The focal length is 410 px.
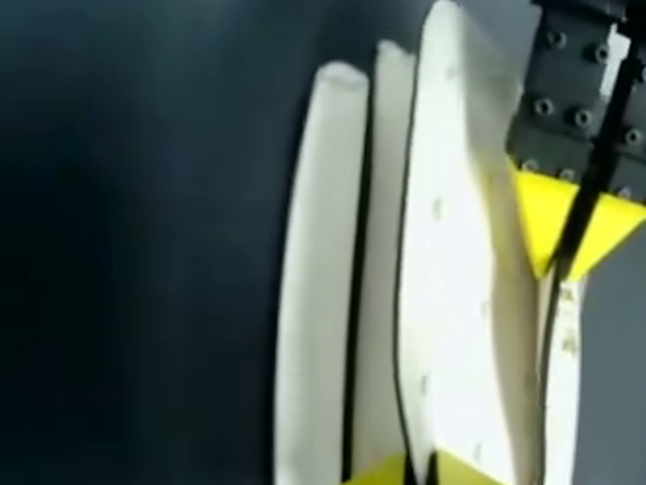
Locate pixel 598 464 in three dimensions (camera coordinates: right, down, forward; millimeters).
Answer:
(245, 202, 275)

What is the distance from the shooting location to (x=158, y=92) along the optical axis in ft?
0.418

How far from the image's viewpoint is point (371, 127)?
0.171 metres

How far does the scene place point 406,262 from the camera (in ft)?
0.350

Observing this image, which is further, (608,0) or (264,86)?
(264,86)

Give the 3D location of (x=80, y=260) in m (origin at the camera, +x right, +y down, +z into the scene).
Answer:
(-0.072, 0.003, 0.107)

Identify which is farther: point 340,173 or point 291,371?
point 340,173

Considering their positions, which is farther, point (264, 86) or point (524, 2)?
point (524, 2)

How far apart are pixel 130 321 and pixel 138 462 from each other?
0.042 meters

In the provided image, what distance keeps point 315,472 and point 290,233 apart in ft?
0.271

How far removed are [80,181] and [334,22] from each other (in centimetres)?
13.2

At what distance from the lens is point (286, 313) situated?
0.137 m

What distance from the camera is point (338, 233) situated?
0.152 metres

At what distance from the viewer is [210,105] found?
138mm

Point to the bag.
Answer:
(454, 262)

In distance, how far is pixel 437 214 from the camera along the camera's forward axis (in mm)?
119

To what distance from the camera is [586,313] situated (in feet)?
0.936

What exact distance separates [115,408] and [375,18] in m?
0.205
